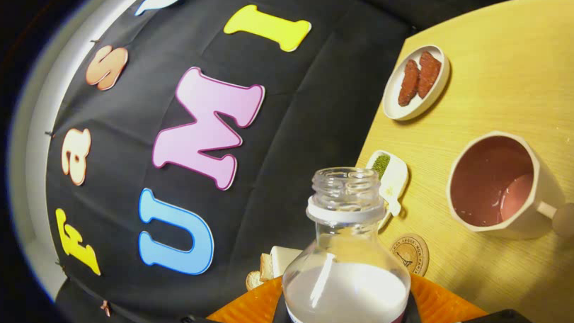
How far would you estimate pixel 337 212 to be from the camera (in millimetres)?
86

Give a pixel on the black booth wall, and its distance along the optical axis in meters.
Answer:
(329, 91), 0.672 meters

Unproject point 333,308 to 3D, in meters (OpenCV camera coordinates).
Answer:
(0.015, 0.068, 0.075)

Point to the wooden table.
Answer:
(527,56)

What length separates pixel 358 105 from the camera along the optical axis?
677mm

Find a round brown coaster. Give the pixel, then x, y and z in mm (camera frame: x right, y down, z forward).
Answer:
(412, 253), at (166, 145, 259)

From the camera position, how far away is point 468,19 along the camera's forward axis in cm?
30.5

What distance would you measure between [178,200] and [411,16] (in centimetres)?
112.3

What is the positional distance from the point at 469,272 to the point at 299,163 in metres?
0.546

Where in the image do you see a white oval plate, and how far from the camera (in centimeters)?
(415, 83), 41.7 centimeters

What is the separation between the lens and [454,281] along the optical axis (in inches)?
6.78

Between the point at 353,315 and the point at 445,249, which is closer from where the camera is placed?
the point at 353,315

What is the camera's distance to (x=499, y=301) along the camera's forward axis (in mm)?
105

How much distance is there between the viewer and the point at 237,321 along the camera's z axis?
77 mm

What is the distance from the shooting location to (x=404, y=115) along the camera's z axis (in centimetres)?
40.2

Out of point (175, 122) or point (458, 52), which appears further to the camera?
point (175, 122)

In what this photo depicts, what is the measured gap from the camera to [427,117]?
364 millimetres

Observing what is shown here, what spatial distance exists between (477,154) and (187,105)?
721 mm

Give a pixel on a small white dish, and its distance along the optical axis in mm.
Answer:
(391,178), 394 mm

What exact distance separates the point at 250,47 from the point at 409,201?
681 mm

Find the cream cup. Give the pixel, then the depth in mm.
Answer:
(506, 187), 150 mm

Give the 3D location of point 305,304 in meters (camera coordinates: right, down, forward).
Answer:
(0.004, 0.069, 0.081)

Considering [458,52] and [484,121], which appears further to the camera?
[458,52]
